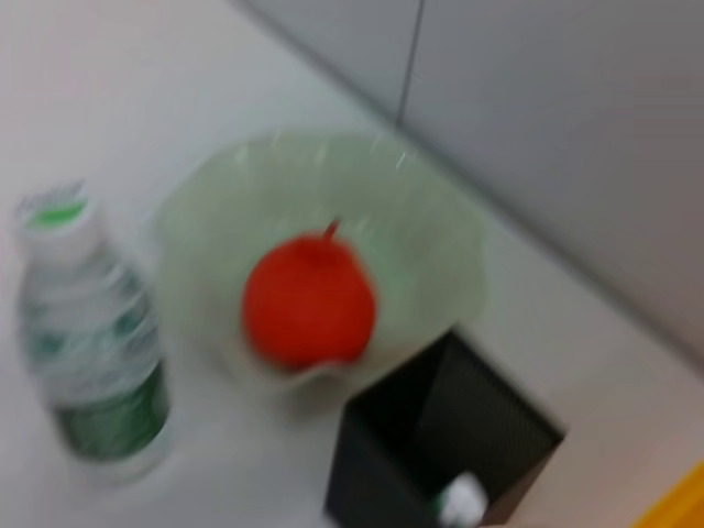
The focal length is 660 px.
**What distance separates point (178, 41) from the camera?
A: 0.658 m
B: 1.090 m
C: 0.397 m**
A: 0.658 m

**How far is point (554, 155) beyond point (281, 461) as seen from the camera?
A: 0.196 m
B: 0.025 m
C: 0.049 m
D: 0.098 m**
D: 0.098 m

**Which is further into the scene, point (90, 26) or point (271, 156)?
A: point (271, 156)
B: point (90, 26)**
B: point (90, 26)

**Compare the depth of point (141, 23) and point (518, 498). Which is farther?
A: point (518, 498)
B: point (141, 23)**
B: point (141, 23)

